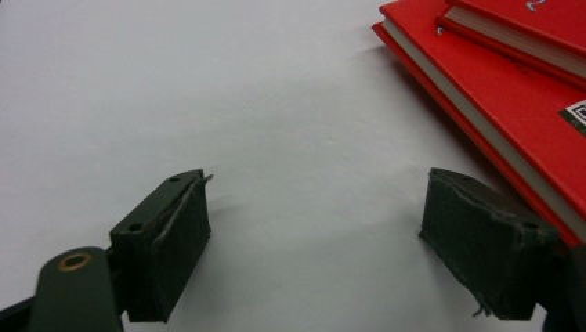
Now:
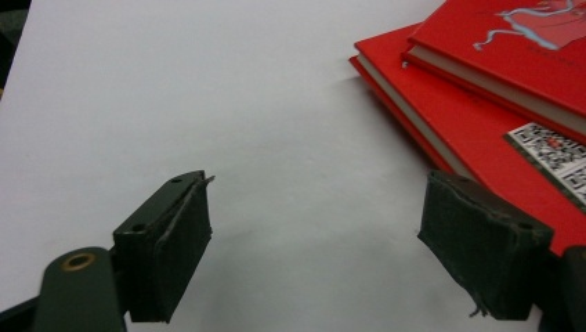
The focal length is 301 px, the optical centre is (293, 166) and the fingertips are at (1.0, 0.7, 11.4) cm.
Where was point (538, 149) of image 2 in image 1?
out of view
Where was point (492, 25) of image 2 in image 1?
out of view
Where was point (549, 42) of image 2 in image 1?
out of view
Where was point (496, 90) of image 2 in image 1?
[551, 58]
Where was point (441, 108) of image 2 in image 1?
[484, 80]
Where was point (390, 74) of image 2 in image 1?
[422, 41]
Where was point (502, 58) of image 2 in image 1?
[560, 20]
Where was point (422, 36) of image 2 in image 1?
out of view
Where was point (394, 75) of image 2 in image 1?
[427, 42]
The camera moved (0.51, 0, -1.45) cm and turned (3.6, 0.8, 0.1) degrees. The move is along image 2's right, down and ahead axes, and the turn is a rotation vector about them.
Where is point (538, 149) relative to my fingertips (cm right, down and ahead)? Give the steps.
In image 1: out of view, so can't triangulate
Depth ≈ 10.9 cm
Right of the camera = (x − centre x) × depth / focal length = (538 − 293) × 10.9 / 301 = 8.9 cm
Down from the camera = (y − centre y) × depth / focal length = (149 − 166) × 10.9 / 301 = -0.6 cm
From the fingertips = (right, down, depth) − fingertips = (8.9, -0.6, 10.9) − (1.0, 0.7, 11.4) = (7.9, -1.3, -0.5) cm
Between the fingers? no
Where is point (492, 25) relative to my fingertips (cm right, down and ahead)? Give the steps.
In image 1: out of view, so can't triangulate
Depth ≈ 13.1 cm
Right of the camera ≈ 8.8 cm
Down from the camera ≈ -6.2 cm
From the fingertips = (right, down, depth) − fingertips = (8.8, -6.2, 13.1) − (1.0, 0.7, 11.4) = (7.8, -6.9, 1.7) cm
Between the fingers? no
